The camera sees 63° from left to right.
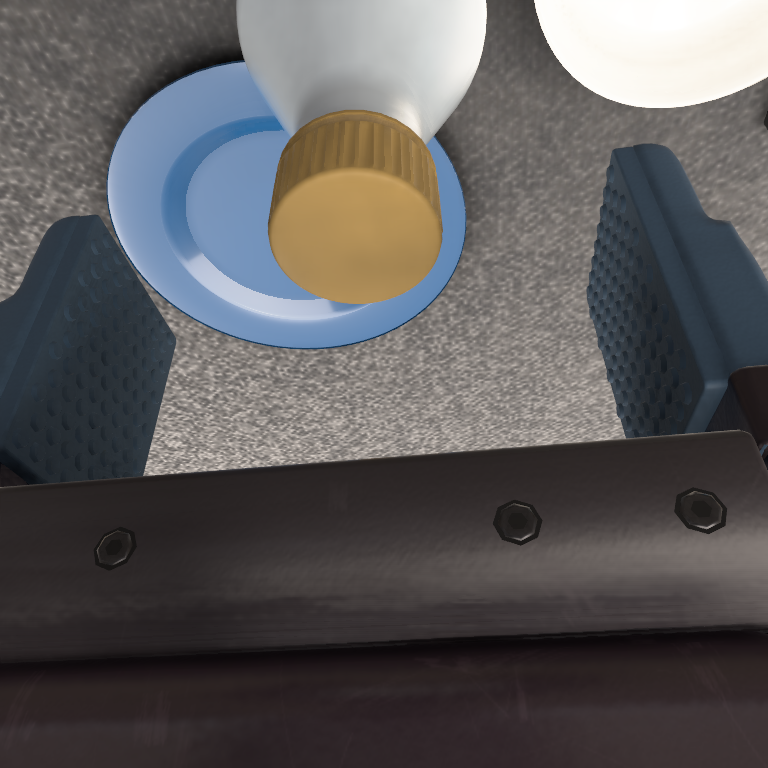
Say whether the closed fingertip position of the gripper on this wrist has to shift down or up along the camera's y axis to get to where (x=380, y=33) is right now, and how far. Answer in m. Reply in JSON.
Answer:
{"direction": "up", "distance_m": 0.050}

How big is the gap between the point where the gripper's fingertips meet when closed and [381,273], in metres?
0.006

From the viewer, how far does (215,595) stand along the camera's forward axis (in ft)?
0.206

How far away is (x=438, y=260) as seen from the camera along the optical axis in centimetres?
44.7

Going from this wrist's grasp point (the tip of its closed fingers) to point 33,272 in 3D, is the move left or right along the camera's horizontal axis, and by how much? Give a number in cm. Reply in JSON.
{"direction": "left", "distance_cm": 5.7}

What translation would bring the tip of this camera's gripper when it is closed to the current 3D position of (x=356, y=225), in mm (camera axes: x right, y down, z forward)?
(0, -4, -12)

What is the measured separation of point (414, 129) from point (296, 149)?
0.097ft

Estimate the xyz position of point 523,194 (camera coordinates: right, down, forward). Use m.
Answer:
(0.095, -0.128, 0.421)

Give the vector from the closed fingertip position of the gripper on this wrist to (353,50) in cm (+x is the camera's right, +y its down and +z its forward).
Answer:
(-0.2, -4.6, 0.5)

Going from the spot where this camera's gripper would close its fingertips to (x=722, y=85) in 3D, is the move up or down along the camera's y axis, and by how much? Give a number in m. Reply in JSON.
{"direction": "up", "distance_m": 0.124}

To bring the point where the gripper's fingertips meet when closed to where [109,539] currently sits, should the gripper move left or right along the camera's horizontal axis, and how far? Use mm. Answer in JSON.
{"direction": "left", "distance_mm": 25}

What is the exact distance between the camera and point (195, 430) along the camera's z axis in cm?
65.5

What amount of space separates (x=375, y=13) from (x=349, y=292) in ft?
0.205

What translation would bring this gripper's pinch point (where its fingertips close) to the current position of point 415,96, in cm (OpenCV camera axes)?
(1.2, -3.8, 0.9)

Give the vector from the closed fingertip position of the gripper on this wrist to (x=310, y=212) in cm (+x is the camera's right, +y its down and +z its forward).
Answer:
(-0.9, -0.6, -1.4)

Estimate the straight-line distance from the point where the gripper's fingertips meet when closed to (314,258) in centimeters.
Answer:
1.1

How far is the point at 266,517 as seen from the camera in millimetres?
67

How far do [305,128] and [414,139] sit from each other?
21mm

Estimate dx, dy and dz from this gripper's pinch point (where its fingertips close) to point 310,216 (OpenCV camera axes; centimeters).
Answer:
(-0.9, -0.5, -1.4)

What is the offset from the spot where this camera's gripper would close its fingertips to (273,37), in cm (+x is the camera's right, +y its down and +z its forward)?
(-2.1, -5.6, 1.8)
